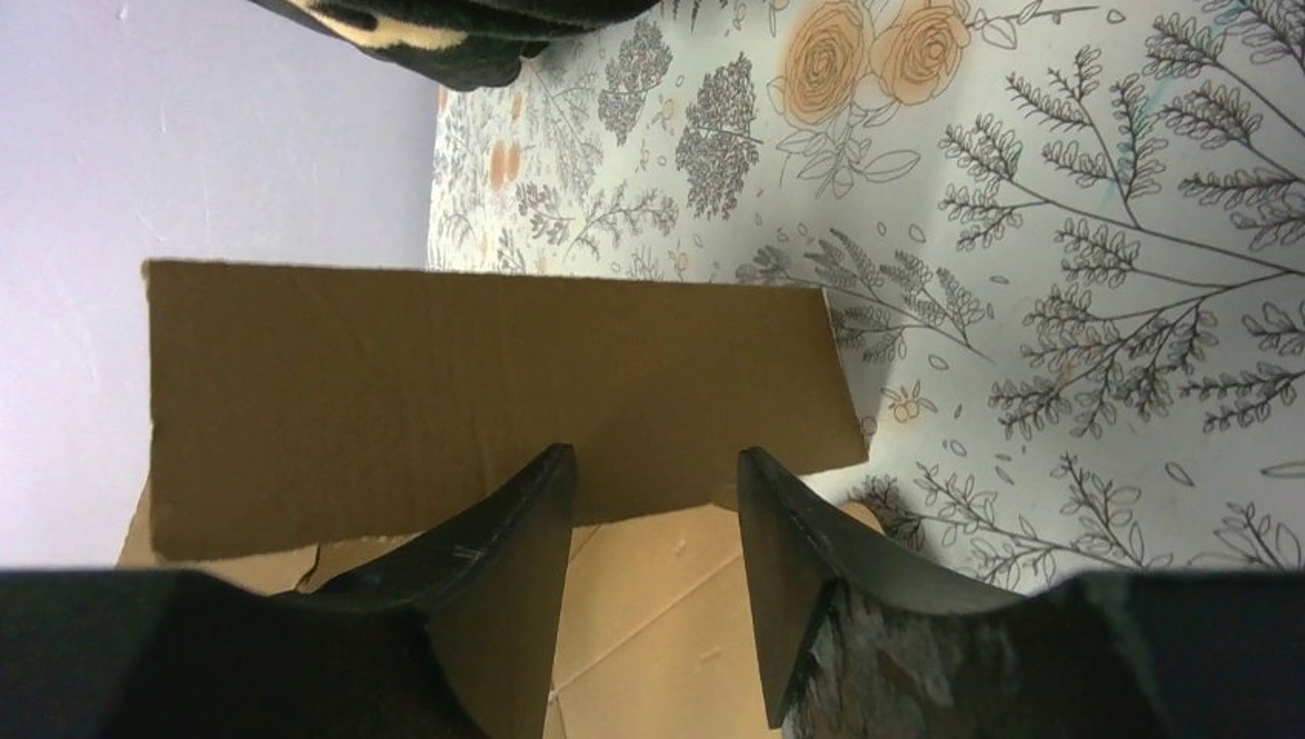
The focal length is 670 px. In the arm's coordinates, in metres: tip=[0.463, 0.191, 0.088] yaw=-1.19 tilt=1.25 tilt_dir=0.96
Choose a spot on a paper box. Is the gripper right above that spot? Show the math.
Paper box: pixel (365, 388)
Where the gripper would land: (902, 446)
Gap right in the picture ≈ -0.017 m
Gap up in the picture ≈ 0.015 m
Picture right, in the arm's axes = (cos(yaw), sin(yaw)) = (cos(-1.19), sin(-1.19)) = (0.372, -0.928)
Picture up, in the arm's axes = (-sin(yaw), cos(yaw)) = (0.928, 0.372)
Move = gap right × picture right + gap up × picture up = -0.017 × (0.372, -0.928) + 0.015 × (0.928, 0.372) = (0.008, 0.021) m
Goal = tip + move = (0.463, 0.191) + (0.008, 0.021) = (0.471, 0.212) m
Distance to move = √(0.008² + 0.021²) = 0.022 m
Lined up (within 0.02 m)? 0.022 ≥ 0.02, so no
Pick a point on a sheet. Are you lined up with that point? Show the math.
Sheet: pixel (1013, 168)
Where the gripper would land: (902, 446)
Gap right in the picture ≈ 0.035 m
Gap up in the picture ≈ 0.070 m
Picture right, in the arm's axes = (cos(yaw), sin(yaw)) = (cos(-1.19), sin(-1.19)) = (0.372, -0.928)
Picture up, in the arm's axes = (-sin(yaw), cos(yaw)) = (0.928, 0.372)
Move = gap right × picture right + gap up × picture up = 0.035 × (0.372, -0.928) + 0.070 × (0.928, 0.372) = (0.078, -0.006) m
Goal = tip + move = (0.463, 0.191) + (0.078, -0.006) = (0.541, 0.185) m
Distance to move = √(0.078² + (-0.006)²) = 0.078 m
Lined up (within 0.02 m)? 0.078 ≥ 0.02, so no
